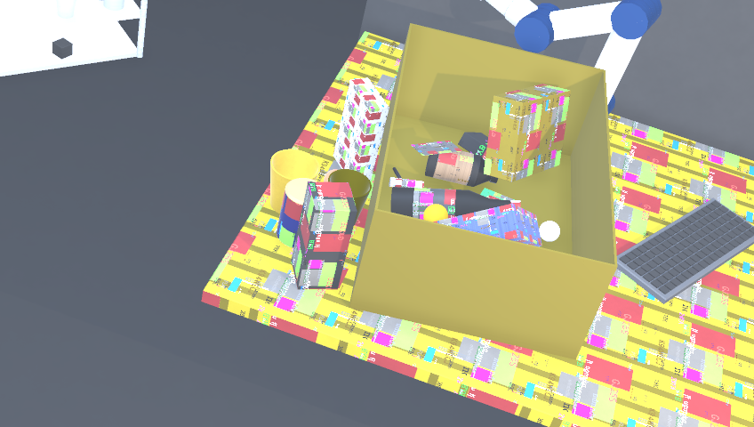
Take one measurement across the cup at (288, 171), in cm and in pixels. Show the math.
True span ≈ 9.9 cm
Opposite edges: (270, 189), (308, 154)
Span in the image = √((308 − 270)² + (189 − 154)²) = 52 px
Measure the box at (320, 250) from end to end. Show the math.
True span ≈ 19.3 cm
Opposite edges: (312, 289), (335, 182)
Span in the image = √((335 − 312)² + (289 − 182)²) = 109 px
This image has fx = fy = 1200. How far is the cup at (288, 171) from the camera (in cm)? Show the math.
Distance = focal length × true span ÷ span in the image = 1200 × 9.9 ÷ 52 = 228.5 cm
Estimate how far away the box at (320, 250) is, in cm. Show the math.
Distance = focal length × true span ÷ span in the image = 1200 × 19.3 ÷ 109 = 212.5 cm
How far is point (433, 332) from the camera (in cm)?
203.8
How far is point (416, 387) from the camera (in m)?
3.11
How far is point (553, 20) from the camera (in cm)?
237.8
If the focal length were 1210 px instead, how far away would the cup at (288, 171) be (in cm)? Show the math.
Distance = focal length × true span ÷ span in the image = 1210 × 9.9 ÷ 52 = 230.4 cm
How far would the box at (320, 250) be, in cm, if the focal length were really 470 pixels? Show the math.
Distance = focal length × true span ÷ span in the image = 470 × 19.3 ÷ 109 = 83.2 cm
